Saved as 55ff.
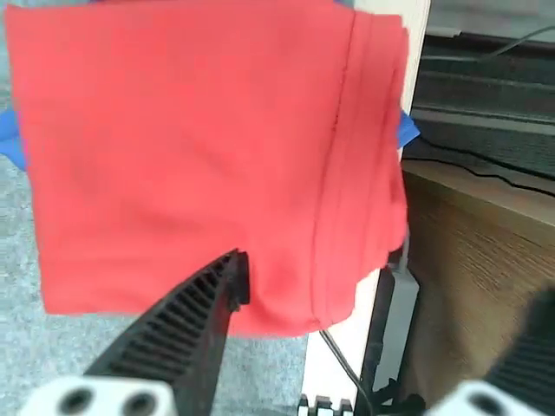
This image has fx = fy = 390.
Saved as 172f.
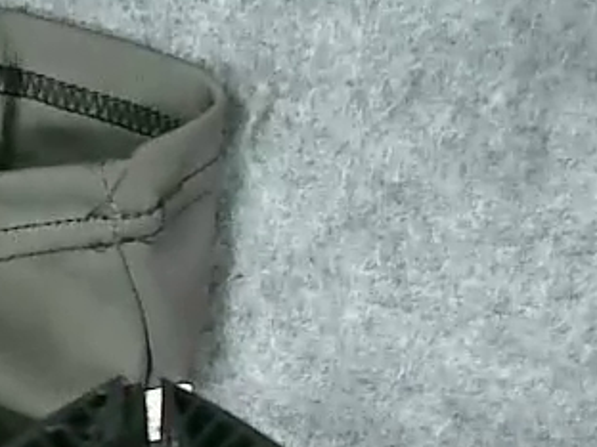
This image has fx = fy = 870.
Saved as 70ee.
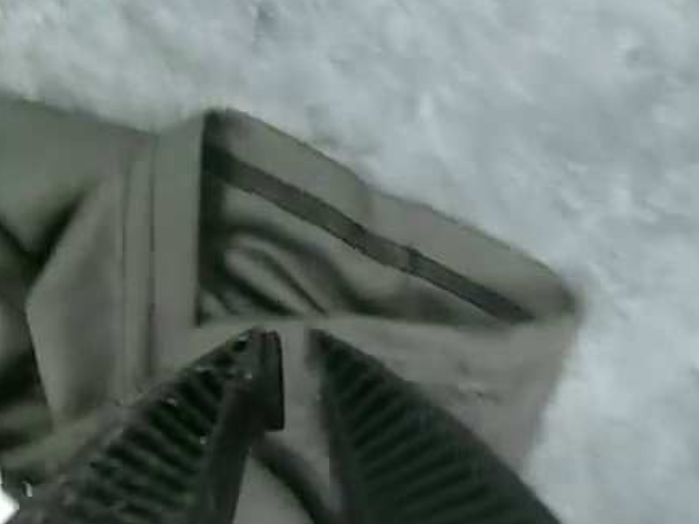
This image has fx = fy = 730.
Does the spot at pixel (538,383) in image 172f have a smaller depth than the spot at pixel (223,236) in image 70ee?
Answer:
Nope
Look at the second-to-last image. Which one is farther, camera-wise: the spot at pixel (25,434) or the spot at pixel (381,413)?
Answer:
spot at pixel (381,413)
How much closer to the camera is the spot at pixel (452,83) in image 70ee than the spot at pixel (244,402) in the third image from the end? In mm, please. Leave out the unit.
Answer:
100
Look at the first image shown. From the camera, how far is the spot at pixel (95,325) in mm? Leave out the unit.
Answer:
268
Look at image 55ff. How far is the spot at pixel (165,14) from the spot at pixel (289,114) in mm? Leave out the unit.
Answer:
79
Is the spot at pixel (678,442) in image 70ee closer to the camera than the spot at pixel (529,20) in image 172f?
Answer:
Nope
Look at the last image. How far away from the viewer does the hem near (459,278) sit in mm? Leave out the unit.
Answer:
207
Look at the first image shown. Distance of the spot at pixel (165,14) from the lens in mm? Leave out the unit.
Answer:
197
